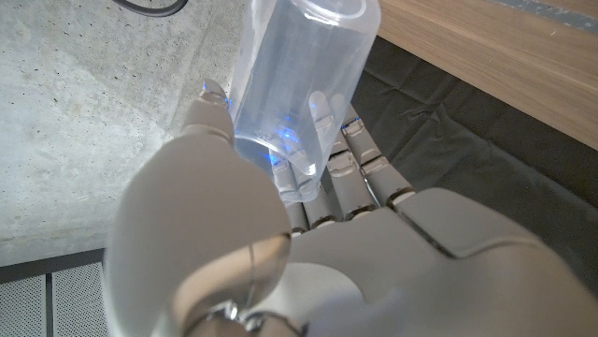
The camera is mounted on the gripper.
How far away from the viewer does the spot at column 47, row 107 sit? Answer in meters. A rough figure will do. About 0.70 m
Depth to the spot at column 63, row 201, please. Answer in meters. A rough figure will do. About 0.92 m
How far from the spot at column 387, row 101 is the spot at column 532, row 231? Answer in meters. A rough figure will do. About 0.38 m
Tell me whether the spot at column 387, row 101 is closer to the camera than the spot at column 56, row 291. Yep
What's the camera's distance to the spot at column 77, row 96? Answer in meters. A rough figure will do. About 0.73 m
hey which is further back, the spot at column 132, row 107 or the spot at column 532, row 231 The spot at column 132, row 107
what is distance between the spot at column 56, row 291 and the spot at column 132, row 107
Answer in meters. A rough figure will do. About 0.91 m
